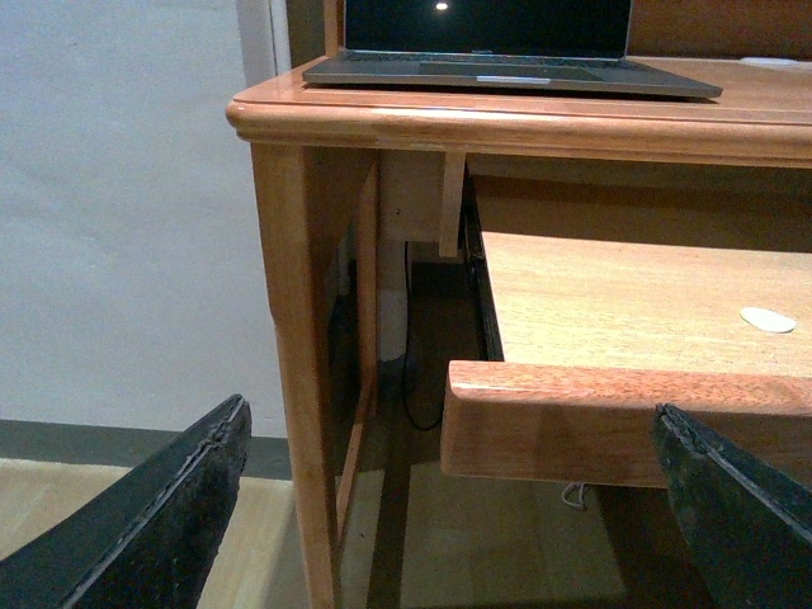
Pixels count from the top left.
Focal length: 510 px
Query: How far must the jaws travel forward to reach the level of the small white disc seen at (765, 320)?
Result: 14.9 cm
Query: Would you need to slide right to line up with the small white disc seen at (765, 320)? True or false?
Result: True
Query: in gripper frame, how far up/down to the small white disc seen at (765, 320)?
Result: Down 6.7 cm
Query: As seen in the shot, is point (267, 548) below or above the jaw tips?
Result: Below
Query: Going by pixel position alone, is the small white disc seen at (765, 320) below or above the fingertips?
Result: Above
